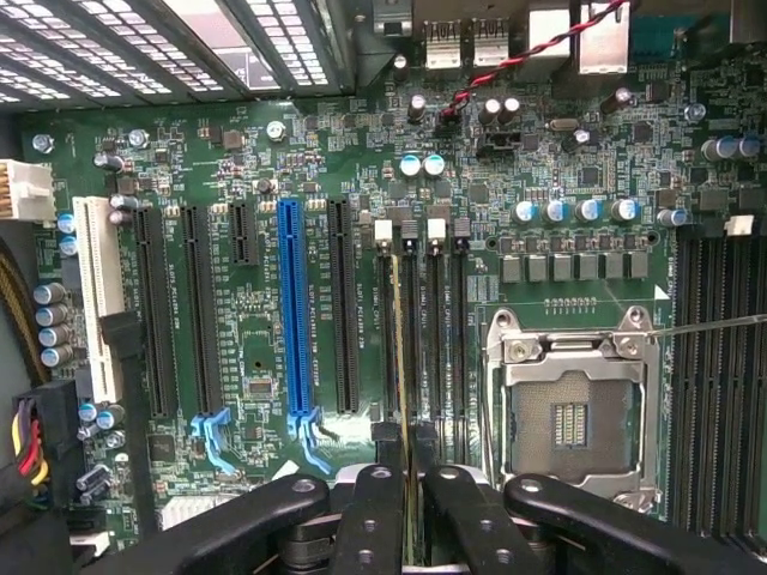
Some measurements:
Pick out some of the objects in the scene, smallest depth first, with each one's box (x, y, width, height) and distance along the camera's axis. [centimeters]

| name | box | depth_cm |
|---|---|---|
| red black twisted wire | [442, 0, 184, 115] | 17.0 |
| white plastic connector | [427, 218, 20, 25] | 18.0 |
| white plastic connector | [374, 219, 19, 24] | 18.1 |
| white plastic connector | [0, 159, 56, 63] | 18.3 |
| white plastic connector | [73, 196, 52, 206] | 19.0 |
| green computer motherboard | [24, 55, 743, 468] | 19.3 |
| black power connector | [13, 380, 72, 128] | 19.8 |
| white plastic connector | [161, 494, 75, 37] | 21.1 |
| white plastic connector | [70, 532, 40, 26] | 21.6 |

